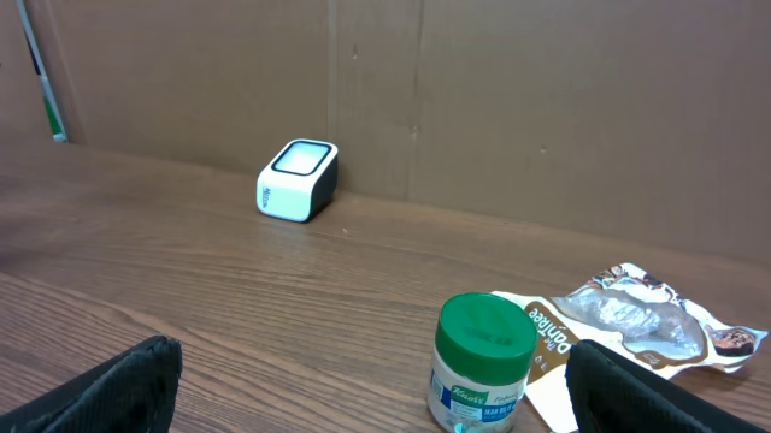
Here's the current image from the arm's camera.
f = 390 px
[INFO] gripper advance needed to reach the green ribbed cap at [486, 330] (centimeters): 13
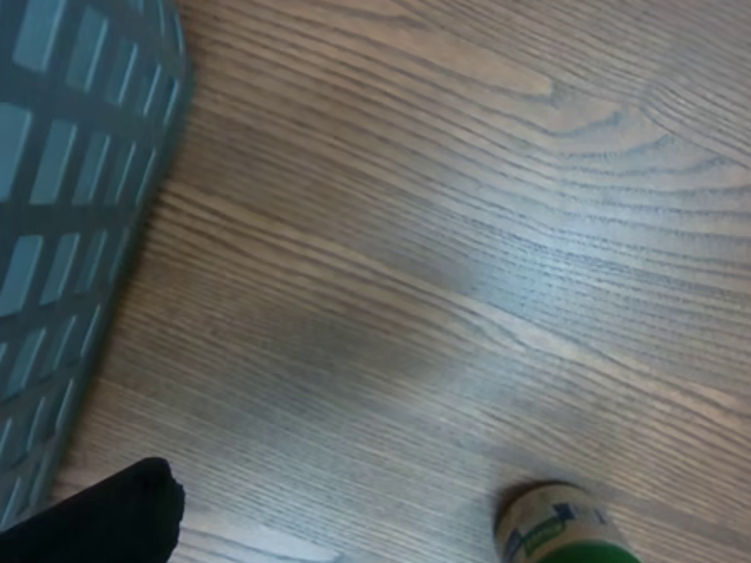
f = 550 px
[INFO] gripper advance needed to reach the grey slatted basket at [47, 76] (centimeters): 9
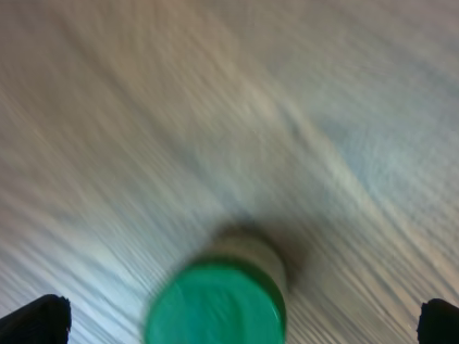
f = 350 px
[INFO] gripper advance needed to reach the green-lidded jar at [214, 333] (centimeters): 4
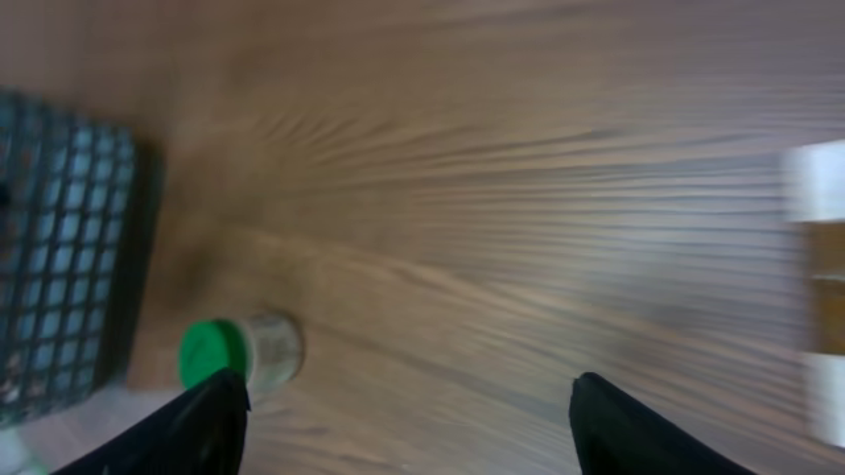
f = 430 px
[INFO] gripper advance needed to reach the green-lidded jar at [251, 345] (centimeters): 22
